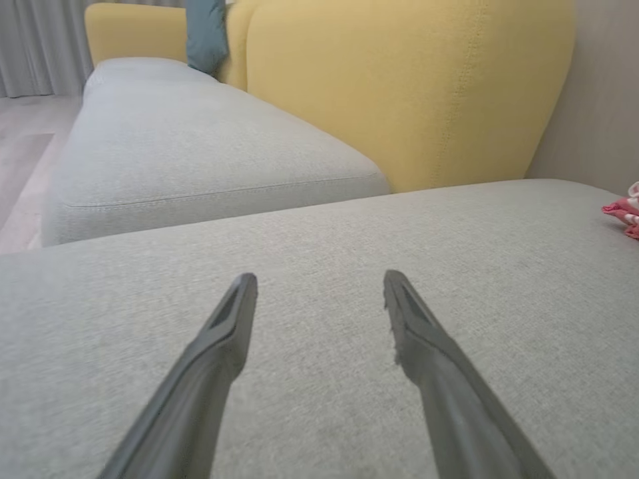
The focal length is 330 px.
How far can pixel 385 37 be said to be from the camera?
2.098ft

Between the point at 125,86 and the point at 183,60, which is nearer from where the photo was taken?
the point at 125,86

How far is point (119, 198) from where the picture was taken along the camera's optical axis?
42.1 centimetres

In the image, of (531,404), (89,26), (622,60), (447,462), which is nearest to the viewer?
(447,462)

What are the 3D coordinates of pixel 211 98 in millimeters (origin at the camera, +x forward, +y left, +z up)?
(926, 305, 397)

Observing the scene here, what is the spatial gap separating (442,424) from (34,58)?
3797 millimetres

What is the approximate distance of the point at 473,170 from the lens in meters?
0.616

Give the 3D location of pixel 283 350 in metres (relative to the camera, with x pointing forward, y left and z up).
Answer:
(0.171, 0.019, -0.060)

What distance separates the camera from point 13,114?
2.133 meters

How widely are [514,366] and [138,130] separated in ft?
2.156

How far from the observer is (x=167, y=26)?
2.195 meters

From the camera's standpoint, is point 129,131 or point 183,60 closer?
point 129,131

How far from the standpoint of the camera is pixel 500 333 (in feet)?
0.634

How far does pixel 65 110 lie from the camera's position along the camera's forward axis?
2.305m

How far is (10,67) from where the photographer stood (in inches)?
100.12

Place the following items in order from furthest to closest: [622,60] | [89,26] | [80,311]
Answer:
1. [89,26]
2. [622,60]
3. [80,311]

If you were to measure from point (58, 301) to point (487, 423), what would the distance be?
0.241 metres

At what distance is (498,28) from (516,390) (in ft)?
1.806

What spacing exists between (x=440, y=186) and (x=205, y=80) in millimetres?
1173

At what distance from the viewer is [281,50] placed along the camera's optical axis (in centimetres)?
104.8

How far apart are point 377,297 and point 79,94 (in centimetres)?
365.8

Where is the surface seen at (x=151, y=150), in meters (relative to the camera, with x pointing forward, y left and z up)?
(0.509, 0.262, 0.139)

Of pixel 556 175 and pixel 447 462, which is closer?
pixel 447 462
